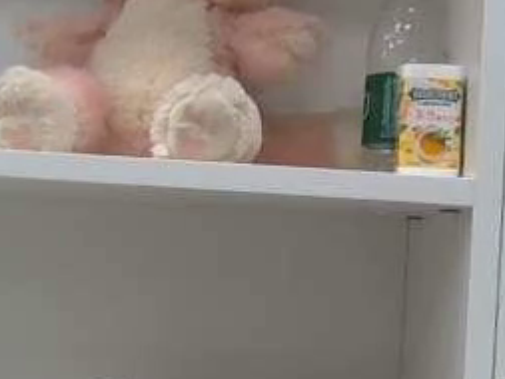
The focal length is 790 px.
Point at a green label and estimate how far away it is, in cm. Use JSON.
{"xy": [382, 84], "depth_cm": 58.8}
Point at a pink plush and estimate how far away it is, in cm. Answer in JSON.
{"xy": [146, 76], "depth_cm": 58.5}
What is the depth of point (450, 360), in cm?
53.0
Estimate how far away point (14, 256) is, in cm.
72.9
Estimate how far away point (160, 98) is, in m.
0.524
